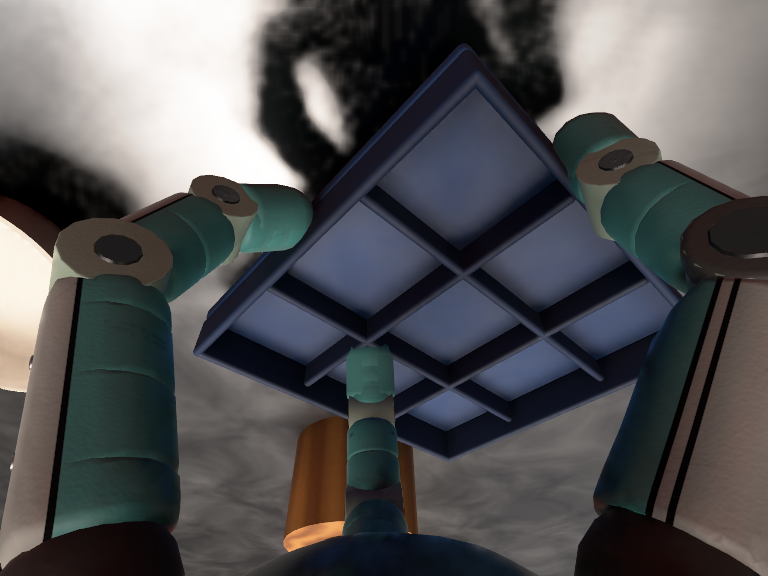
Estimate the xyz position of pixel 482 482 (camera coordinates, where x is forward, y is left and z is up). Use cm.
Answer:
(30.3, -6.9, -13.7)

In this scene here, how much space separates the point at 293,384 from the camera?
17.5cm

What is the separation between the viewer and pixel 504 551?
410 mm

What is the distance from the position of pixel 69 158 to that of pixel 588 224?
16.4cm

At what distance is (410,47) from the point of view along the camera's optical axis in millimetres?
115

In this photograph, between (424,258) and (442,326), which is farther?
(442,326)

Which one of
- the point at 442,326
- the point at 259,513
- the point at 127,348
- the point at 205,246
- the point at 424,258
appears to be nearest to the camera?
the point at 127,348

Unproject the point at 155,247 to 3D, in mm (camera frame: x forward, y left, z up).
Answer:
(79, 42, 7)

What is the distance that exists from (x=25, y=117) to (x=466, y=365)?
170mm

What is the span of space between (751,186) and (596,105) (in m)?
0.07

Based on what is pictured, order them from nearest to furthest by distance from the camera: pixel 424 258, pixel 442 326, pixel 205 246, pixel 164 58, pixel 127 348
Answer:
pixel 127 348 → pixel 205 246 → pixel 164 58 → pixel 424 258 → pixel 442 326

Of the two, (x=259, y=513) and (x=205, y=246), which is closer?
(x=205, y=246)

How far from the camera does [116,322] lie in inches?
2.51

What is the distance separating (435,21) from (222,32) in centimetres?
5.5

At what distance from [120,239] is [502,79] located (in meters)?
0.10

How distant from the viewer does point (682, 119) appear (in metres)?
0.13

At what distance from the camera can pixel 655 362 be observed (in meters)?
0.06

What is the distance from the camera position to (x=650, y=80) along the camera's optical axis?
0.397 feet

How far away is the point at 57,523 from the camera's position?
0.150ft

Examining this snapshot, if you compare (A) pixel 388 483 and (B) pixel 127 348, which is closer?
(B) pixel 127 348

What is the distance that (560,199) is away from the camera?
0.385 feet

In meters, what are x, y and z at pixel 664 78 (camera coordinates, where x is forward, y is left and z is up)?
(0.121, -0.079, 0.059)

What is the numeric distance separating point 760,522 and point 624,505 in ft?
0.04
